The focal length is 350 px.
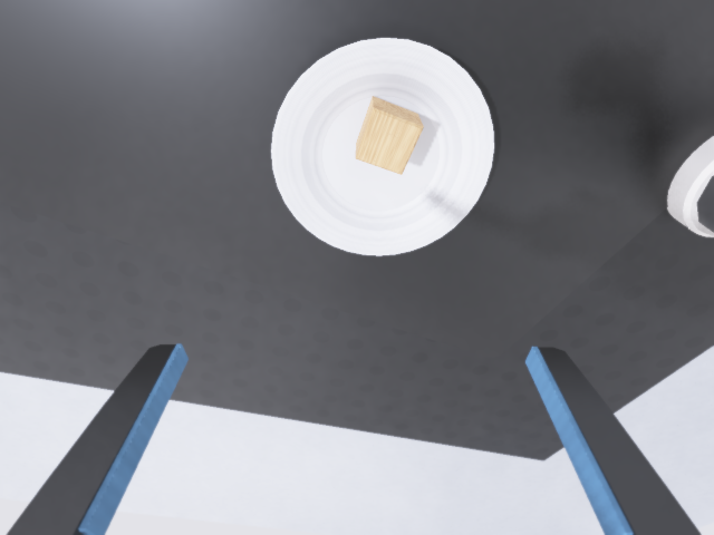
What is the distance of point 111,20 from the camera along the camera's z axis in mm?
207

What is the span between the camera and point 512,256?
31.1cm

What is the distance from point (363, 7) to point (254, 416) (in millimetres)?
2471

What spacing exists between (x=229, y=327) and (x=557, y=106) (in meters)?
0.35

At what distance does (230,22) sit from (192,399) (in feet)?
1.45

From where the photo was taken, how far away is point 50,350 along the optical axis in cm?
40.7

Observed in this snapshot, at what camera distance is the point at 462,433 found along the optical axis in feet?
1.69

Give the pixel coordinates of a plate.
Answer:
(365, 191)

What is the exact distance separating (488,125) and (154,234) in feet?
0.91

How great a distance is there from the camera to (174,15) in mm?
205

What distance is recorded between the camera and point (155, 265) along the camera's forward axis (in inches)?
12.83

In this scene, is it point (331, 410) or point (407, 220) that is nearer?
point (407, 220)

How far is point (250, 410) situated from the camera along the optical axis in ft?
1.59

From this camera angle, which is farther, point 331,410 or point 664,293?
point 331,410

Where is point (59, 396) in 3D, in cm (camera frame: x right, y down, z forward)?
(-185.6, 80.4, 217.5)

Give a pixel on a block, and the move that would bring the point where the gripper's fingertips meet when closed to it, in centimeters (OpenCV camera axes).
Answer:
(388, 136), offset (1.9, -10.2, 11.6)

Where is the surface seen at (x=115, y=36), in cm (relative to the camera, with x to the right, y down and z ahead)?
(-14.7, -14.1, 21.2)

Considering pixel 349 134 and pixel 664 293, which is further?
pixel 664 293

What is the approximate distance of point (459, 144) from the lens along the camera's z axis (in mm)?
239
